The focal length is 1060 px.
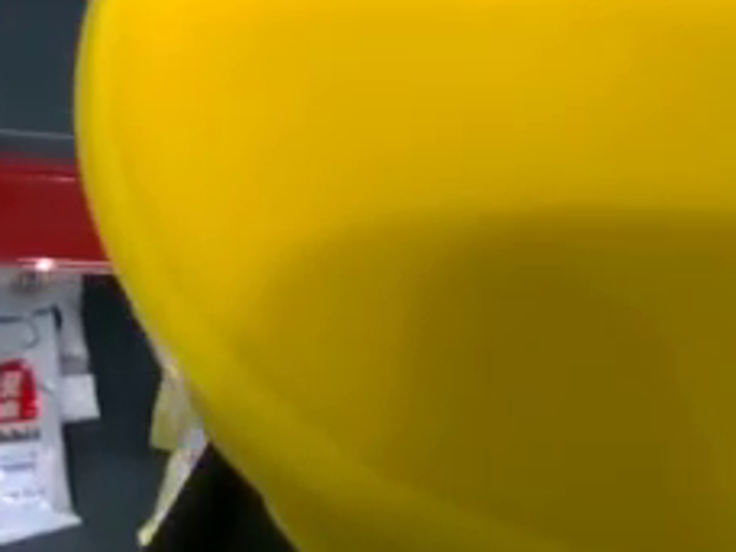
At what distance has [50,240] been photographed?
0.393 metres

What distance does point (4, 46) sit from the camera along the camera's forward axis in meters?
0.410

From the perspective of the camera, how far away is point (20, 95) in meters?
0.395

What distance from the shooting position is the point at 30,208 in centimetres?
38.8

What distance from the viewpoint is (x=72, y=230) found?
1.288ft

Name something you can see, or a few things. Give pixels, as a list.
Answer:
- yellow-lidded canister [708, 204]

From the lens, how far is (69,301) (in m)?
0.803
